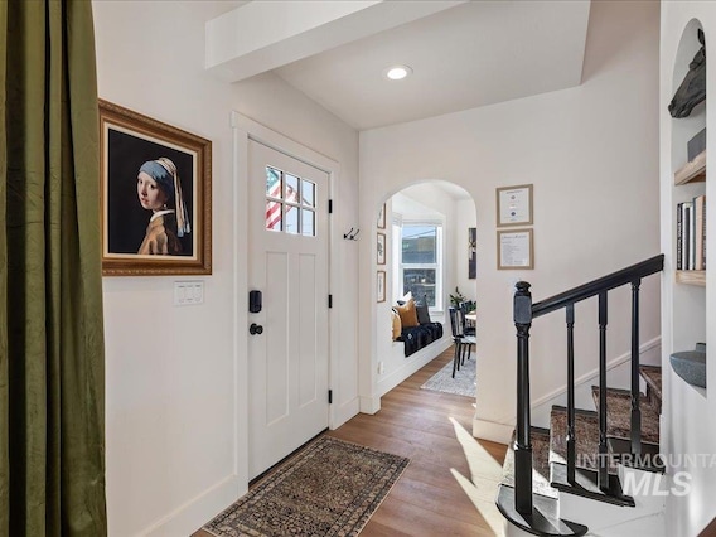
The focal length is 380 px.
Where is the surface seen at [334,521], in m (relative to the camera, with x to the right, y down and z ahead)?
(-0.12, 1.25, 1.89)

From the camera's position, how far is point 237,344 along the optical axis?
206 centimetres

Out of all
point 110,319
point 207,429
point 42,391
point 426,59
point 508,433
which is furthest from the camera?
point 508,433

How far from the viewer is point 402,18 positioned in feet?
4.91

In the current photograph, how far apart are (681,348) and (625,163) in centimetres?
149

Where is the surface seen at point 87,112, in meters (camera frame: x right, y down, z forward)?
(-0.81, -0.46, 1.11)

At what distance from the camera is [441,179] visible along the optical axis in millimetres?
3075

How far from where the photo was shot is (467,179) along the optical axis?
2.98m

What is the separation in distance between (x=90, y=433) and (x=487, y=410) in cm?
255

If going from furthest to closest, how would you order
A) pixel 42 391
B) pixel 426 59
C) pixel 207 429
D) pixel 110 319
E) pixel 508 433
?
pixel 508 433
pixel 426 59
pixel 207 429
pixel 110 319
pixel 42 391

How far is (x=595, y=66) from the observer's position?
259 cm

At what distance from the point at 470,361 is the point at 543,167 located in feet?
10.5

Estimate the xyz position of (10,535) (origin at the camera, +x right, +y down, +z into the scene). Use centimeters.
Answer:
(-94, 72, 99)

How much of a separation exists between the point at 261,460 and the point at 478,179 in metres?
2.46

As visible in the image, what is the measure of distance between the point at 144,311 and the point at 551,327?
2524 mm

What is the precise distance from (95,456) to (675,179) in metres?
2.29

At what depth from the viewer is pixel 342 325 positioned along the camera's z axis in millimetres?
3122

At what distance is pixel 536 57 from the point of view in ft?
7.44

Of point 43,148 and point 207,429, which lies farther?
point 207,429

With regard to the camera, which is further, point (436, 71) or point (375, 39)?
point (436, 71)

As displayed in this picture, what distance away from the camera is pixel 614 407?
2145 mm

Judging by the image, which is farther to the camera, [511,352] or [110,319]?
[511,352]

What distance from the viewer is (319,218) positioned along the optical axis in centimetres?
288
